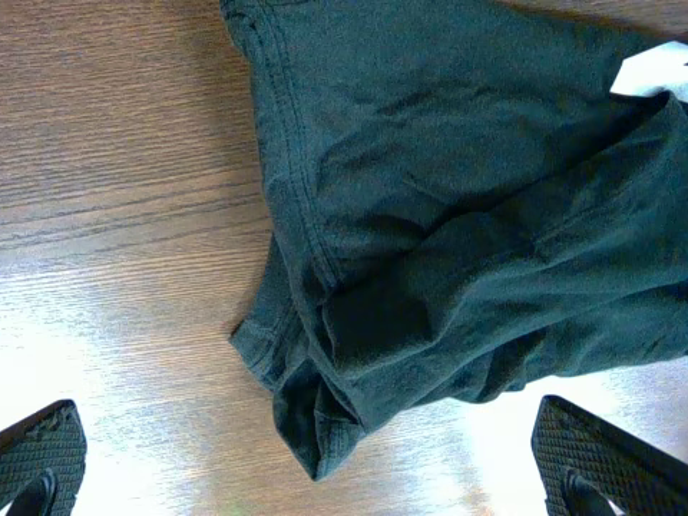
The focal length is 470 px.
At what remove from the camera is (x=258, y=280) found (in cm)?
23.9

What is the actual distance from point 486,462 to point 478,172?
0.237 meters

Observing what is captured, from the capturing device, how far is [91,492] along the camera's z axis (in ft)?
0.952

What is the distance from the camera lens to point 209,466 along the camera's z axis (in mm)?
298

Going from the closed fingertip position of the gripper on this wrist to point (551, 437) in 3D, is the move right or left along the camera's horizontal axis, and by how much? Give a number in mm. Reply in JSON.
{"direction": "right", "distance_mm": 47}

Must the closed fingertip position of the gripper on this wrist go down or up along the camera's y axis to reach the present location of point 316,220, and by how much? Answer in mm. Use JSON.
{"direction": "up", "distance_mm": 50}

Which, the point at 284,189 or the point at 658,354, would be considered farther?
the point at 658,354

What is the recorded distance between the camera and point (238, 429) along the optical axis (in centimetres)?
28.6

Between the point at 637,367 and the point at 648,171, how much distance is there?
0.586 feet

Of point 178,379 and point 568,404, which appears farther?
point 178,379

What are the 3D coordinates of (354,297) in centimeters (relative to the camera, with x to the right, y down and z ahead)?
(0.4, 1.7, 20.6)

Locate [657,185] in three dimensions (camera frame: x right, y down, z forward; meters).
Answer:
(0.137, -0.032, 0.212)

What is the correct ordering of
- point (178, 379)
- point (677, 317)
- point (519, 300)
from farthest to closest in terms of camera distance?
point (677, 317), point (178, 379), point (519, 300)

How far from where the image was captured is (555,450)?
0.297ft

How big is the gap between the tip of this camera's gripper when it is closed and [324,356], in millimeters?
117

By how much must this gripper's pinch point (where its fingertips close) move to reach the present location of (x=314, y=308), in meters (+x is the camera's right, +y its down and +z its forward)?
(-0.006, -0.011, 0.118)

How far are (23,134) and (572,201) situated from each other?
231 mm

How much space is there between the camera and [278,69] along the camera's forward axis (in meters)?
0.166

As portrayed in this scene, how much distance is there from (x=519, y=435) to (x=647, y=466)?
29.6cm

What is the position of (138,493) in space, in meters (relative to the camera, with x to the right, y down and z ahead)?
(-0.137, 0.157, 0.299)

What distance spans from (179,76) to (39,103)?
0.193 ft

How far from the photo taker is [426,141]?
19.8 centimetres

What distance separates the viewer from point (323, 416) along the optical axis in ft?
0.803

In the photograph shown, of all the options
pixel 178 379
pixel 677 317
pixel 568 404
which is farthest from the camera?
pixel 677 317

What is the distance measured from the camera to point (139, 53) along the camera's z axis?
0.591 ft

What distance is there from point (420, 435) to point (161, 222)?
8.66 inches

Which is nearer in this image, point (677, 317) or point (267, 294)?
point (267, 294)
